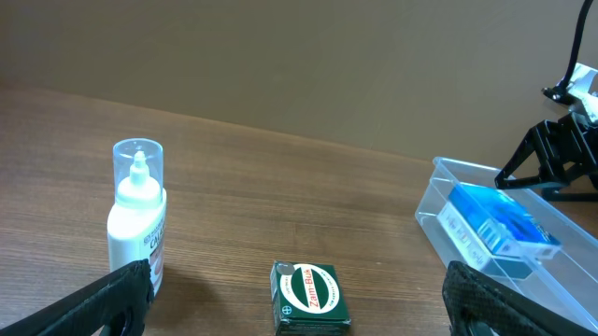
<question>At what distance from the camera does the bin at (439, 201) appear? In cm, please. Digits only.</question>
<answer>42.0</answer>
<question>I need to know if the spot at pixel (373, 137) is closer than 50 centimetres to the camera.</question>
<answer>No.</answer>
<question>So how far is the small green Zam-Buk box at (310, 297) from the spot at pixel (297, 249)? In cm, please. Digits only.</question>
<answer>9.1</answer>
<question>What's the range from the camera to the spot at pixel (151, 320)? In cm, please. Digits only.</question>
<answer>24.1</answer>
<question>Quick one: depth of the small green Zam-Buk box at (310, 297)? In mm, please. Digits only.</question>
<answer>263</answer>
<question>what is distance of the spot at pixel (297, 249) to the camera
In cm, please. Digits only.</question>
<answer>35.0</answer>
